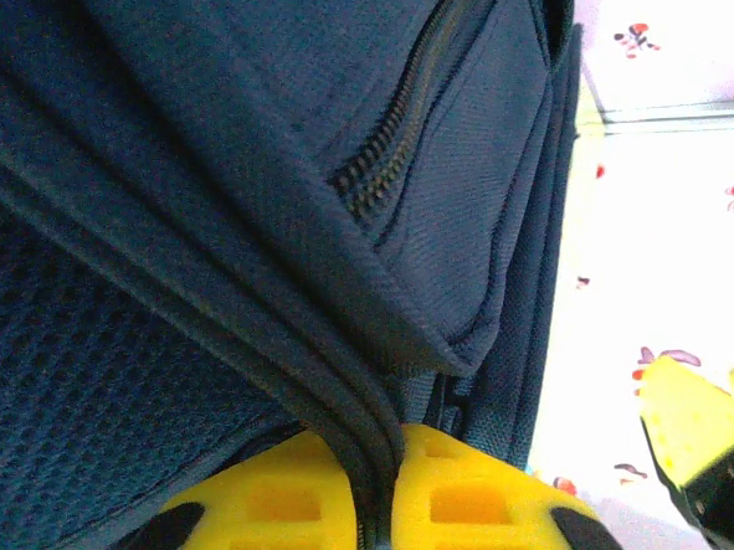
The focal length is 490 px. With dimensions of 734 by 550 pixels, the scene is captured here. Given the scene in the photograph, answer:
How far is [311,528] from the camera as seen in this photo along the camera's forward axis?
60 mm

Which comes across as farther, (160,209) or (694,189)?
(694,189)

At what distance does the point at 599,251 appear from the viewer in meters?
0.720

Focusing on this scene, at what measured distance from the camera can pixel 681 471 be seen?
0.831 feet

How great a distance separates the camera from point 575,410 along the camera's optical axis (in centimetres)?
70.2

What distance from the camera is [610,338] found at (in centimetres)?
69.2

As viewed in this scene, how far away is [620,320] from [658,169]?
223 mm

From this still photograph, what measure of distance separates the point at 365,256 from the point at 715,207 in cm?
74.7

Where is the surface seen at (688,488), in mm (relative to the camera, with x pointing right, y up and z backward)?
(168, -111, -252)

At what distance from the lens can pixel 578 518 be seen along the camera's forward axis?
6.1 centimetres

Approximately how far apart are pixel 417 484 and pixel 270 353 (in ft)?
0.096

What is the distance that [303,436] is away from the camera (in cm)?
8.5

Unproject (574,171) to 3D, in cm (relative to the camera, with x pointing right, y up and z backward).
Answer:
(25.9, 12.9, -60.4)

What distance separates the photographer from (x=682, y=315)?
0.645 metres

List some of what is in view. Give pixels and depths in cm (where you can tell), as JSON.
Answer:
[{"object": "zip", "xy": [381, 162]}, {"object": "backpack", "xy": [221, 162], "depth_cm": 5.4}]

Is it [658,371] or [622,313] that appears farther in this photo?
[622,313]

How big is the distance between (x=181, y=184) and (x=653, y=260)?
752 mm

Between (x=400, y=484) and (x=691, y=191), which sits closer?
(x=400, y=484)
